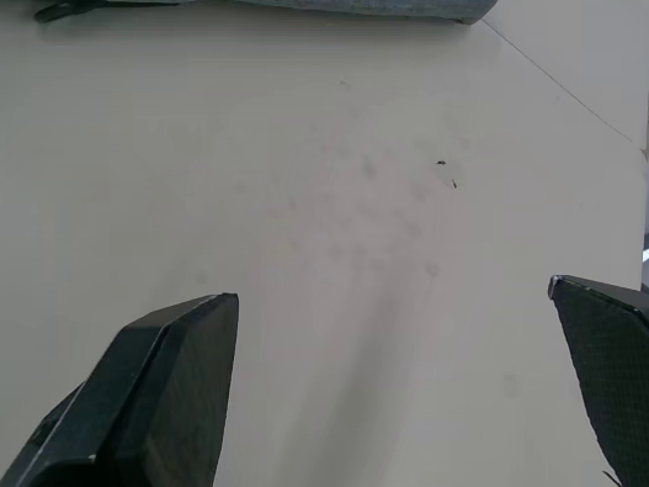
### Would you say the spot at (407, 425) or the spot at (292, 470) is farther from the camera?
the spot at (407, 425)

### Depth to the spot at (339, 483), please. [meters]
approx. 0.139 m

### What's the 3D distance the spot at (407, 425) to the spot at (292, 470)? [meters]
approx. 0.043 m

